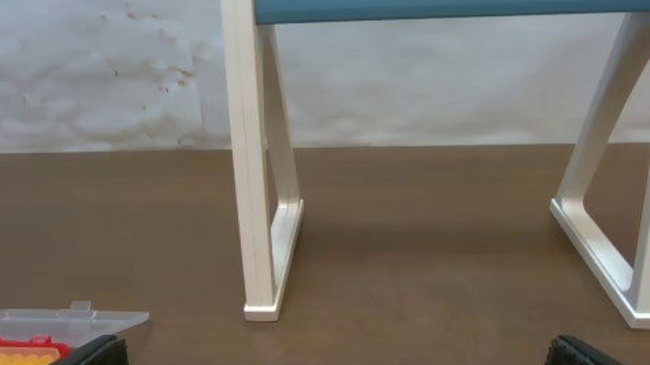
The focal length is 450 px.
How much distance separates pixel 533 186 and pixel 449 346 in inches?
10.69

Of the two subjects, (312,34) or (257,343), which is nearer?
(257,343)

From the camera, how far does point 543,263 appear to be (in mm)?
384

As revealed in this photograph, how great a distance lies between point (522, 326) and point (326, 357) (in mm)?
146

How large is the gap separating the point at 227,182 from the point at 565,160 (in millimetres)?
427

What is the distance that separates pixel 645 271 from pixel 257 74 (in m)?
0.299

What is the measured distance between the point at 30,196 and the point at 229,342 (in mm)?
385

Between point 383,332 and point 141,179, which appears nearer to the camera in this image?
point 383,332

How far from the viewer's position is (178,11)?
0.579m

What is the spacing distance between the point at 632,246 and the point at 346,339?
0.281m

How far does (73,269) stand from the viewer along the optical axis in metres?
0.417

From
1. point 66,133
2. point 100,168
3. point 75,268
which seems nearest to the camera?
point 75,268

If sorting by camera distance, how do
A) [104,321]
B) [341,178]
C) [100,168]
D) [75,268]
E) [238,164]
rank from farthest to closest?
[100,168] → [341,178] → [75,268] → [104,321] → [238,164]

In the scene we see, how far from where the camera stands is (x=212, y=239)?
17.64 inches

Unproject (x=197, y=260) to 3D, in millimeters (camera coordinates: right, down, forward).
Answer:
(-119, 73, 419)

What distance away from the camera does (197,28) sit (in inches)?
23.05

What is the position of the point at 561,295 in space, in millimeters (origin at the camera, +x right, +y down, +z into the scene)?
(188, 90, 346)

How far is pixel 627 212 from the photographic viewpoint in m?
0.446

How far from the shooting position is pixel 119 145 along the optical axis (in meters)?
0.665

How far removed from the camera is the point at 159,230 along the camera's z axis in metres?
0.469

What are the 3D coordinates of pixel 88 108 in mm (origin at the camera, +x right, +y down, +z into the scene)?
(-335, -104, 645)

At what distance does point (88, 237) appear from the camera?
1.531 feet

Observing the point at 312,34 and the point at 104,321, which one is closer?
the point at 104,321
